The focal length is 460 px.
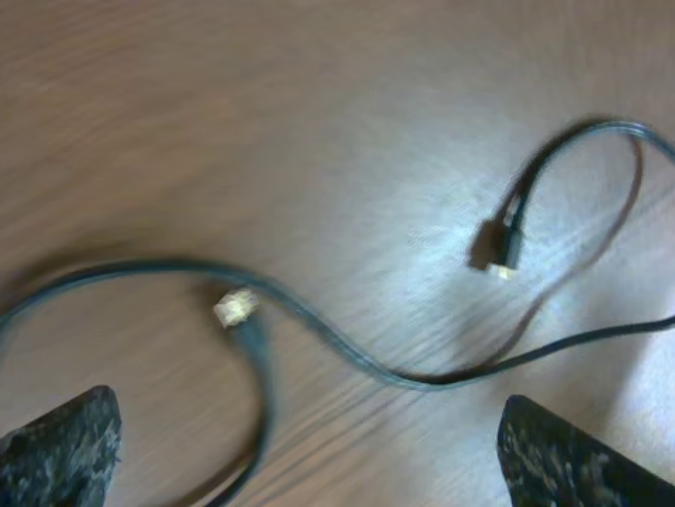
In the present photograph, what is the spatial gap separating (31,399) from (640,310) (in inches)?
13.74

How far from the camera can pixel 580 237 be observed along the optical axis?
270 mm

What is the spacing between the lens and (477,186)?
23.1 cm

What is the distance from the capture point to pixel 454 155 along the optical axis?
22.1cm

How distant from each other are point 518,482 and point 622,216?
24.4 centimetres

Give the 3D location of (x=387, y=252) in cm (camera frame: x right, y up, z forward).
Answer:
(2.3, 0.0, 21.8)

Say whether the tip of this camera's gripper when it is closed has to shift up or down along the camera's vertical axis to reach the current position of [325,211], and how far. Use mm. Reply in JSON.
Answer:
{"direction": "up", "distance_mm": 52}

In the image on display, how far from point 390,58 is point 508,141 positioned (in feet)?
0.255

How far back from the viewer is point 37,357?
16.6 centimetres

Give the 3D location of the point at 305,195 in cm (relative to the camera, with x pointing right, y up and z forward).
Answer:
(-1.4, 2.5, 19.5)

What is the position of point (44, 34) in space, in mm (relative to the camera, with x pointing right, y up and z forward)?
(-96, 72, 145)

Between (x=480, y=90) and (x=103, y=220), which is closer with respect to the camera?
(x=103, y=220)

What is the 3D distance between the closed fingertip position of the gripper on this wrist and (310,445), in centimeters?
14.5

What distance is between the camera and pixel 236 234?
0.187 meters

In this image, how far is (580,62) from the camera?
9.45 inches

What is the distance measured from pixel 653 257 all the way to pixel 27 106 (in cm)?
34.9

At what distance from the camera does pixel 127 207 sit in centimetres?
16.7

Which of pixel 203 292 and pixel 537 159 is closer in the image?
pixel 203 292

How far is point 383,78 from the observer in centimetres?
19.7

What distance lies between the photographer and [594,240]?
27.5 centimetres

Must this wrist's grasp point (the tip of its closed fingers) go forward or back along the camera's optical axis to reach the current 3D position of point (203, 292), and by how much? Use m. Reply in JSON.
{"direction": "forward", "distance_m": 0.091}

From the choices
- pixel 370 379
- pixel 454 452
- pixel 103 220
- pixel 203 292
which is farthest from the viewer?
pixel 454 452

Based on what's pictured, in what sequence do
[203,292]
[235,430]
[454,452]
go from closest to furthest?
[203,292]
[235,430]
[454,452]

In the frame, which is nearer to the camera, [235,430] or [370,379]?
[235,430]

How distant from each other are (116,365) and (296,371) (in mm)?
78

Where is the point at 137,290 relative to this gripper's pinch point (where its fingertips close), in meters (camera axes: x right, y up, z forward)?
(-0.074, 0.019, 0.080)

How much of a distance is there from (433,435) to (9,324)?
0.214 meters
